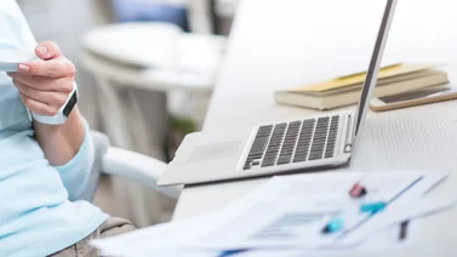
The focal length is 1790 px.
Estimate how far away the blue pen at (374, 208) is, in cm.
145.0
